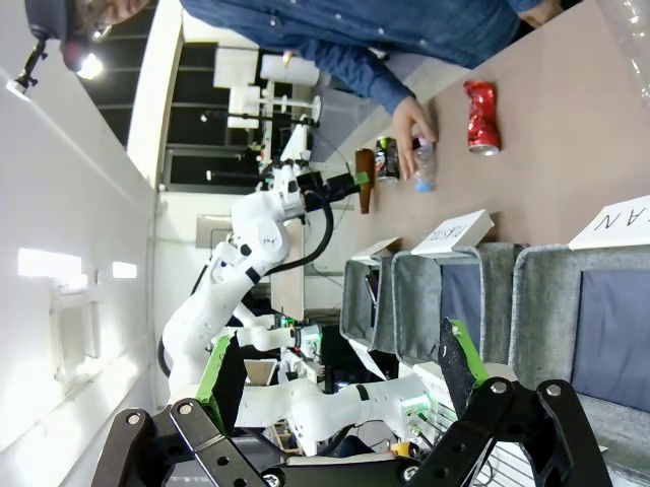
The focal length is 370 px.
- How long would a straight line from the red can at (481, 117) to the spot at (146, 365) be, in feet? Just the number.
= 17.0
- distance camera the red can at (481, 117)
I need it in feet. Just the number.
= 1.8
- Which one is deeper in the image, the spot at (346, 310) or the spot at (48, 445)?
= spot at (48, 445)
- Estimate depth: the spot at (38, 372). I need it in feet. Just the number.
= 5.8
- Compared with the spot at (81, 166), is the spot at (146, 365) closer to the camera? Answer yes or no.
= No.
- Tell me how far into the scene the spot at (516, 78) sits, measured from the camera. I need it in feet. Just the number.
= 1.6
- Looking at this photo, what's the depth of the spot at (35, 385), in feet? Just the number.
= 5.6
